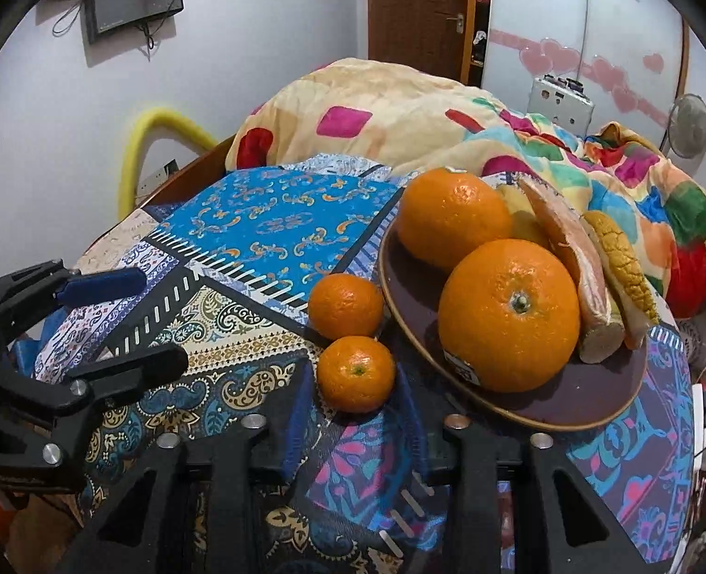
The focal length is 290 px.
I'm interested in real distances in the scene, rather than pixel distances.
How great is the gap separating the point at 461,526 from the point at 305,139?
0.560 m

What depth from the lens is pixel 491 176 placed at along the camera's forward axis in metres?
0.327

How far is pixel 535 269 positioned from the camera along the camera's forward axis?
0.295 feet

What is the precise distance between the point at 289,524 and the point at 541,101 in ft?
5.744

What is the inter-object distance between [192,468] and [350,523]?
0.221ft

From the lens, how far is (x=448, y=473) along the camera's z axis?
0.061 m

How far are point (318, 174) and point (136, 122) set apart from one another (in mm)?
1054

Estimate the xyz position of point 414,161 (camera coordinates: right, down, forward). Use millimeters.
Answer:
(92, -188, 398)

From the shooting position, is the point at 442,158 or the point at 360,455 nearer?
the point at 360,455

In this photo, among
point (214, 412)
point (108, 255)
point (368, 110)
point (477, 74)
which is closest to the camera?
point (214, 412)

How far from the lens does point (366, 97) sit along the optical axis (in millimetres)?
498

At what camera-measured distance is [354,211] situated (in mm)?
221

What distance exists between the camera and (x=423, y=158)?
39.7cm

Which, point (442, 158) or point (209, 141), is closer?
point (442, 158)

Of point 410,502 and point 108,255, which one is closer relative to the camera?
point 410,502

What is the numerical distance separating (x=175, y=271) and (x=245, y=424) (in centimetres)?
15.8

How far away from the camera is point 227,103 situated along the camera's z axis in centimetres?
111.7

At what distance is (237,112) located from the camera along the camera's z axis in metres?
1.202

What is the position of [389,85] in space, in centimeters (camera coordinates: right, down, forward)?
(8.3, -46.6, 54.4)

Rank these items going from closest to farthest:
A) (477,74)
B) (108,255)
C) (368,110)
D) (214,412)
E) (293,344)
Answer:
1. (214,412)
2. (293,344)
3. (108,255)
4. (368,110)
5. (477,74)

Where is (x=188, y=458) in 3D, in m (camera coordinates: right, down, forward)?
(-0.046, 0.047, 0.060)

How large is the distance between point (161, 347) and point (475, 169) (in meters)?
0.392

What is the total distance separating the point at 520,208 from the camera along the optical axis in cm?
16.4
